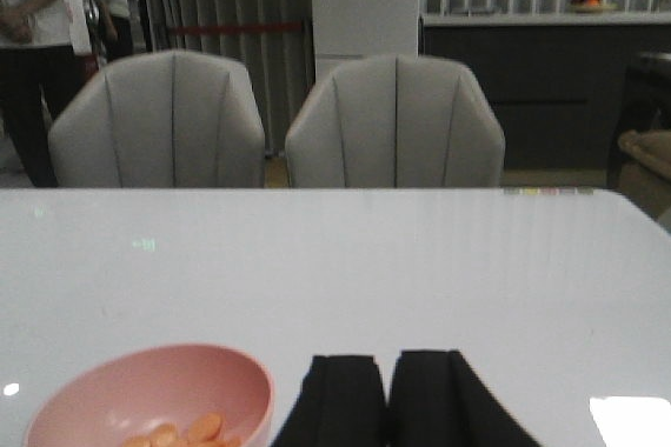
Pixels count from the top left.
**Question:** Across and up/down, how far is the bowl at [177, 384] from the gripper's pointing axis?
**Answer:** To line the gripper up with the bowl at [177, 384] in its own frame, it should move 13.2 centimeters to the left and 15.1 centimeters down.

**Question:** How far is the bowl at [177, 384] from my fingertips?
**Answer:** Right now, the bowl at [177, 384] is 29.9 centimeters from the gripper tips.

